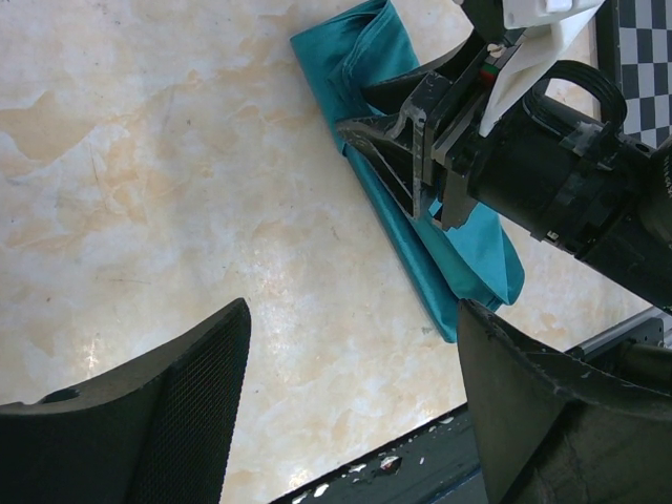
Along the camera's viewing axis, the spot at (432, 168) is 20.2 cm out.
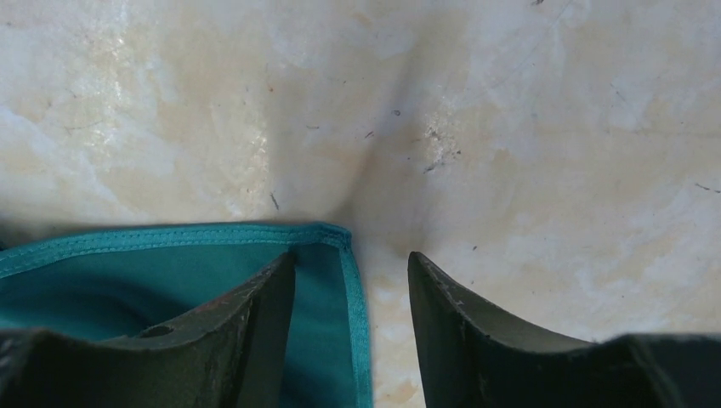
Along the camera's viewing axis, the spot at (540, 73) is 12.2 cm out.
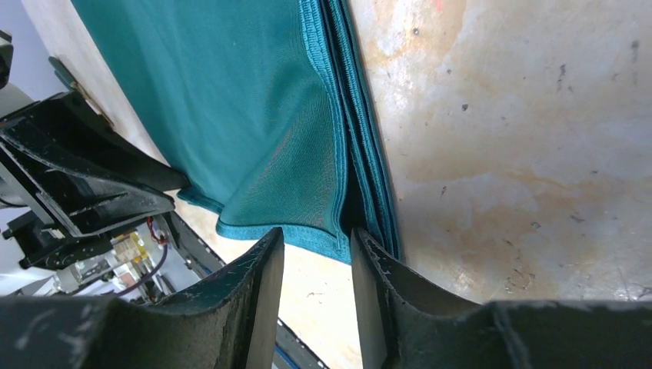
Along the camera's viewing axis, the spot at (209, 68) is 17.9 cm out.
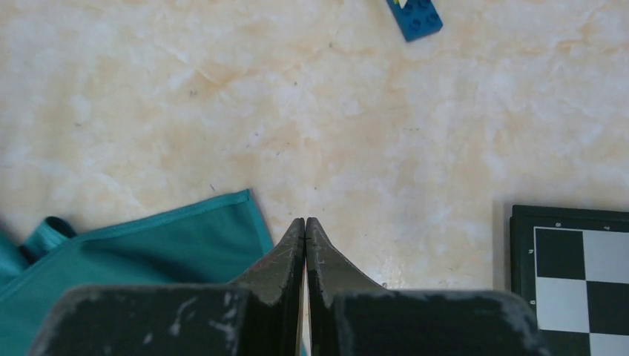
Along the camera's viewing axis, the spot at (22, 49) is 27.9 cm out.
